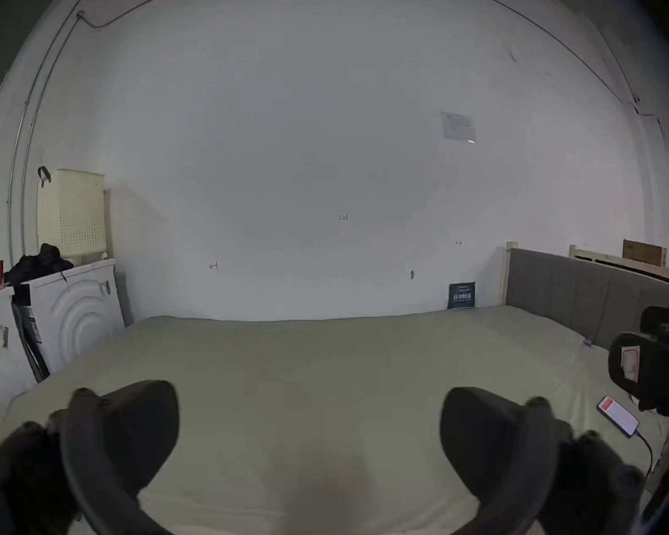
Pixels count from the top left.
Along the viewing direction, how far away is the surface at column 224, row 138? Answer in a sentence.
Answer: Seen from the camera, the surface at column 224, row 138 lies at a depth of 97.3 cm.
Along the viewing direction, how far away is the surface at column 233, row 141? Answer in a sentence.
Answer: Seen from the camera, the surface at column 233, row 141 lies at a depth of 98.0 cm.
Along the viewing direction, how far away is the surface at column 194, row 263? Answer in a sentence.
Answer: Seen from the camera, the surface at column 194, row 263 lies at a depth of 105.2 cm.
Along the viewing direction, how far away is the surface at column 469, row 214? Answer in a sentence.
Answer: Seen from the camera, the surface at column 469, row 214 lies at a depth of 112.3 cm.
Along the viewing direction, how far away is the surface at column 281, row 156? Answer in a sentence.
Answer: Seen from the camera, the surface at column 281, row 156 lies at a depth of 101.3 cm.
